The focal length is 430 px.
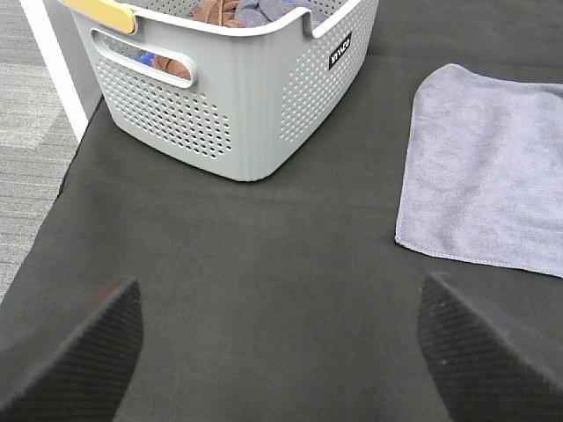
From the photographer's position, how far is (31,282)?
0.403 meters

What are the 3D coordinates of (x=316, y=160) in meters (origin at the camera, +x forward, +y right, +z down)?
(0.526, 0.044, -0.038)

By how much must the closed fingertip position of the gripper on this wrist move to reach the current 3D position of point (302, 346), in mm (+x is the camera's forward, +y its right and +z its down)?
(251, 19, 101)

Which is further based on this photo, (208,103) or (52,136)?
(52,136)

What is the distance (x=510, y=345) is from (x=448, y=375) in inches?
1.11

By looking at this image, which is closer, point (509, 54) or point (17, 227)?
point (509, 54)

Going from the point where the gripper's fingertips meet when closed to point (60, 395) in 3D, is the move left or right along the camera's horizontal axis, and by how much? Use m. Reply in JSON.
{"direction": "left", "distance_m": 0.039}

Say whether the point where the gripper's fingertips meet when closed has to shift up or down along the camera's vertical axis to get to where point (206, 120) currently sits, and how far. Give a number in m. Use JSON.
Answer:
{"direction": "up", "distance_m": 0.103}

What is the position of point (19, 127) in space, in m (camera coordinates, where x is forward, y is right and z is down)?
(1.611, -0.956, -0.235)

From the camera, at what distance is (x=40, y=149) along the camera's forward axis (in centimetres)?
153.5

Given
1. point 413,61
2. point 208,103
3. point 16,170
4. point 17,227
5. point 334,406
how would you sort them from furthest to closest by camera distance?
point 16,170 > point 17,227 > point 413,61 > point 208,103 > point 334,406

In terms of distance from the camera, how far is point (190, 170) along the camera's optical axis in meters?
0.508

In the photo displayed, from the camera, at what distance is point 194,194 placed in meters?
0.484

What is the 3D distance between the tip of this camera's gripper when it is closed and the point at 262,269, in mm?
305

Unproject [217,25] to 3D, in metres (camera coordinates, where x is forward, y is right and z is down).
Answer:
(0.587, -0.084, -0.225)

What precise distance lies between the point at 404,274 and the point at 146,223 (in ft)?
0.873

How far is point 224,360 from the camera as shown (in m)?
0.362

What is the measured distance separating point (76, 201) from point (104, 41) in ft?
0.556

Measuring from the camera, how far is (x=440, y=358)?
10.8cm

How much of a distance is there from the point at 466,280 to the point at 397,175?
14.5 centimetres

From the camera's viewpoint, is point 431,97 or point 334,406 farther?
point 431,97

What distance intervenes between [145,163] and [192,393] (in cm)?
27.2

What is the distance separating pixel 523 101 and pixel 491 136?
4.05 inches

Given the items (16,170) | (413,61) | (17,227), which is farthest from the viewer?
(16,170)

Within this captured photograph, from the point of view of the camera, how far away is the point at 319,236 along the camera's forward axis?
449mm

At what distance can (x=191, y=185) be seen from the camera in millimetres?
493

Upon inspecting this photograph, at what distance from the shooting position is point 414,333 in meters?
0.382
